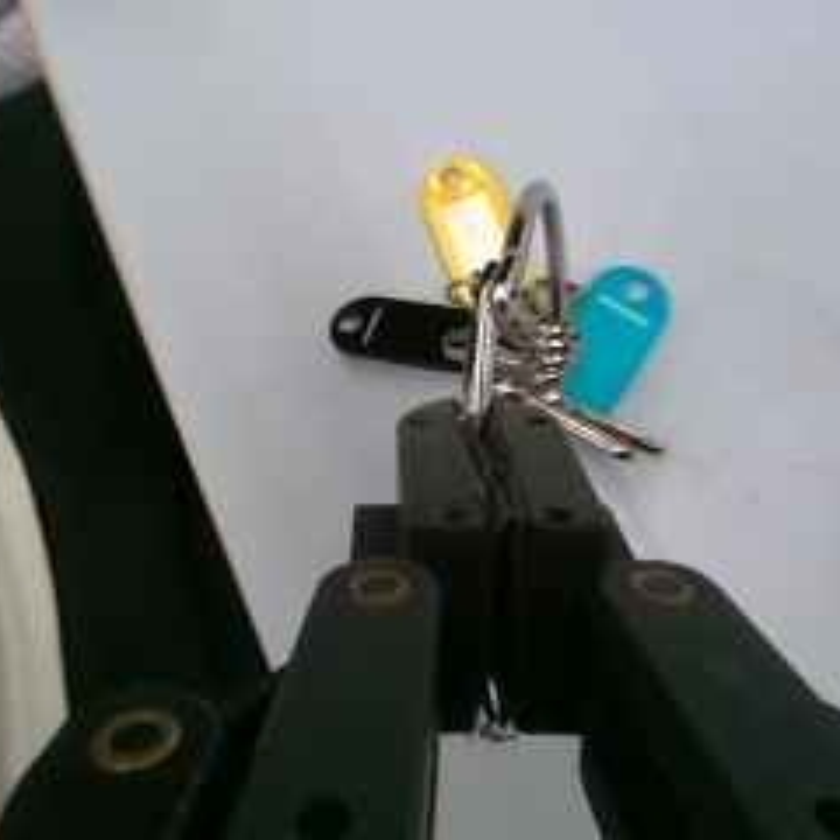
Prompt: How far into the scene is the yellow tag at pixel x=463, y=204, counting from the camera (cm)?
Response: 21.7 cm or so.

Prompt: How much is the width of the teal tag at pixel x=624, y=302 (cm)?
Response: About 2.0 cm, judging by the image.

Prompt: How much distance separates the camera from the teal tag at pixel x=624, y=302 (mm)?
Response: I'd say 194 mm.

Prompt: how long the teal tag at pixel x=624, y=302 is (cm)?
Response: Approximately 3.6 cm.

